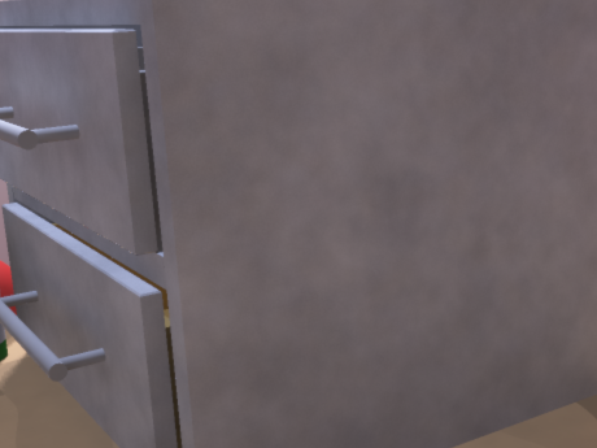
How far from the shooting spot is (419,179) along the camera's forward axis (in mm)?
534

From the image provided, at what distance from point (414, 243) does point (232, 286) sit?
11.6 centimetres

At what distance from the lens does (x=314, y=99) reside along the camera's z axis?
49.0 centimetres

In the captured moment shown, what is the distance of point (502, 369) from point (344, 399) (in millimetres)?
120

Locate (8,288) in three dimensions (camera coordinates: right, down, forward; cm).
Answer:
(-25.2, 5.6, 83.1)

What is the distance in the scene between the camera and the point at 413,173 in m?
0.53

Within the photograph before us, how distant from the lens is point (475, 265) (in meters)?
0.57

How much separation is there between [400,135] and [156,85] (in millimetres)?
144

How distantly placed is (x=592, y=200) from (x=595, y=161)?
26 mm

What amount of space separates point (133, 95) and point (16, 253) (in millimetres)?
307

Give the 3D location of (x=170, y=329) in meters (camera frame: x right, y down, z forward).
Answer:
(-0.066, 0.055, 0.492)

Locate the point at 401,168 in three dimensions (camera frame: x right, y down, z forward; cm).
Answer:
(5.8, -3.1, 52.6)

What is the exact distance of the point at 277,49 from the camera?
475 mm

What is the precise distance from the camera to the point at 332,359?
52.5 centimetres

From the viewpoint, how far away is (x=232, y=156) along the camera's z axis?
1.550 ft

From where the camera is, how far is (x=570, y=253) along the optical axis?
0.61 metres

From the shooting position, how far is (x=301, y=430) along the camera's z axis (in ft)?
1.72
